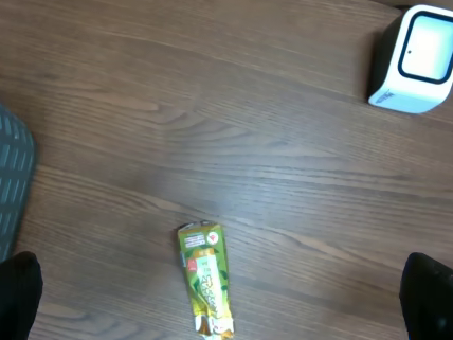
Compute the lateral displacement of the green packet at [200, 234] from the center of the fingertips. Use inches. left by 0.7
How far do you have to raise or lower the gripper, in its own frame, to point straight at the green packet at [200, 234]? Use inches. down by 8.0
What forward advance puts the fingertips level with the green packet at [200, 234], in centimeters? 25.9
